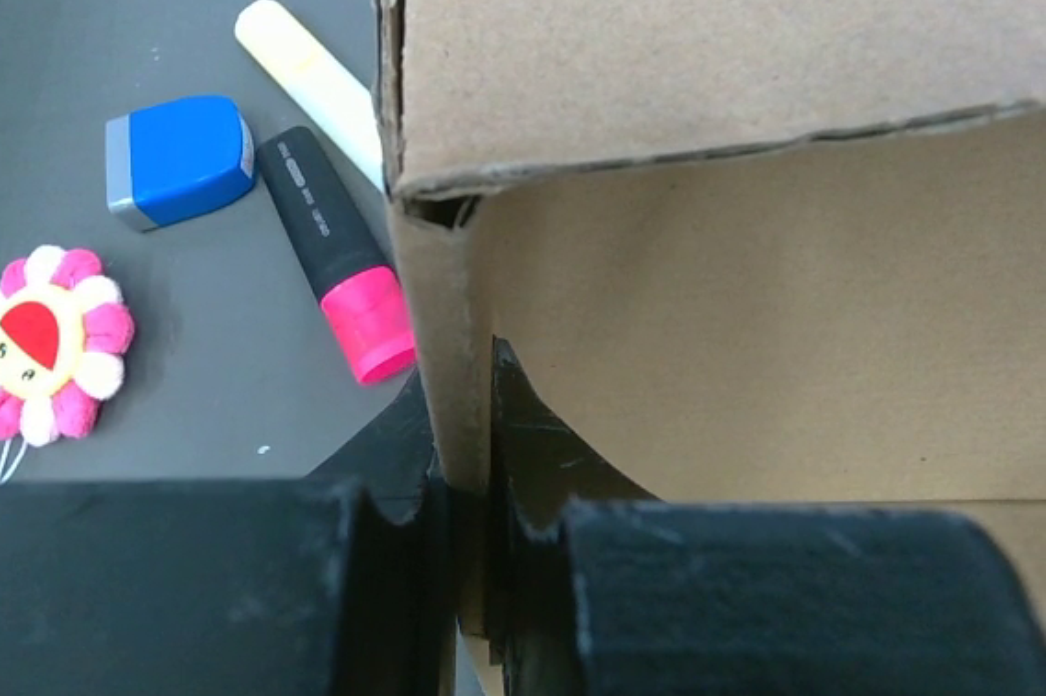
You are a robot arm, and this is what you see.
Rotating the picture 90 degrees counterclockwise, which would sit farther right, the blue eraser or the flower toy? the flower toy
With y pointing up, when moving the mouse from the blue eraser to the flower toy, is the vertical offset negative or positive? negative
